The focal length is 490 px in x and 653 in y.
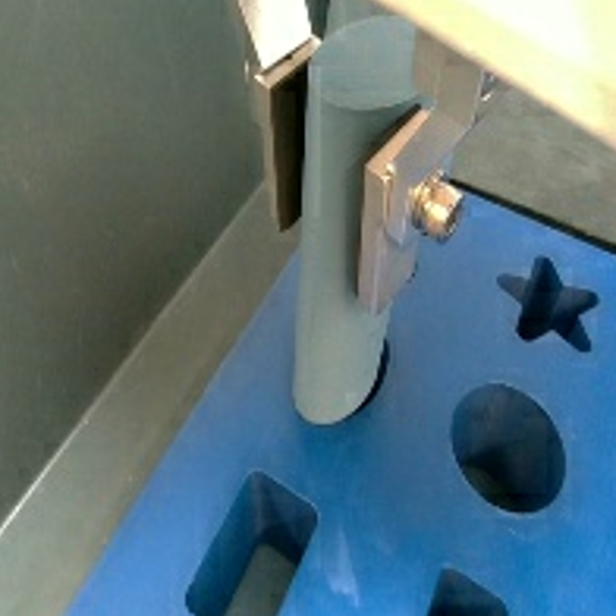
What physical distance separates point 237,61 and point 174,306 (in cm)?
12.4

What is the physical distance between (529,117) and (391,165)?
0.852 feet

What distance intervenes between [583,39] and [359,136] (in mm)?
62

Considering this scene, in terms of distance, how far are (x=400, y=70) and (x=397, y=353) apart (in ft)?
0.34

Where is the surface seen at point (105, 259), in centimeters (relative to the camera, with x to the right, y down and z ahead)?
(-10.3, -1.9, 25.2)

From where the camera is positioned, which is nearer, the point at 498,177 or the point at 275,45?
the point at 275,45

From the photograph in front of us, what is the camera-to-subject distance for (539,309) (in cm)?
24.6

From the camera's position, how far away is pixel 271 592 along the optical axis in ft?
0.66

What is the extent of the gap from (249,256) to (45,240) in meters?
0.12

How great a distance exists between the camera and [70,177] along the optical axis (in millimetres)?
232

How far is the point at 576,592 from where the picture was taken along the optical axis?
15.6 cm

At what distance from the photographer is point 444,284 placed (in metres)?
0.23

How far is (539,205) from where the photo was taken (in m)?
0.33

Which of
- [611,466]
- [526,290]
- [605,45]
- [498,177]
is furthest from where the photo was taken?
[498,177]

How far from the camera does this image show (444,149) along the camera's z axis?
0.11 meters

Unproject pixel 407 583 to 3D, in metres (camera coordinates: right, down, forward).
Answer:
(0.033, 0.068, 0.158)

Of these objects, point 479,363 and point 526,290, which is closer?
point 479,363

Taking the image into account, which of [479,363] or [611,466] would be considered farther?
[479,363]

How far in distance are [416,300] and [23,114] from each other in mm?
181

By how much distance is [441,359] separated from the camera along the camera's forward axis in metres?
0.21

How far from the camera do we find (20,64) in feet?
0.68

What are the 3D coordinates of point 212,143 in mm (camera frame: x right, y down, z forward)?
(-59, -76, 307)

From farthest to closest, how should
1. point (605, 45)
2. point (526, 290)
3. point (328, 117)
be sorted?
1. point (526, 290)
2. point (328, 117)
3. point (605, 45)
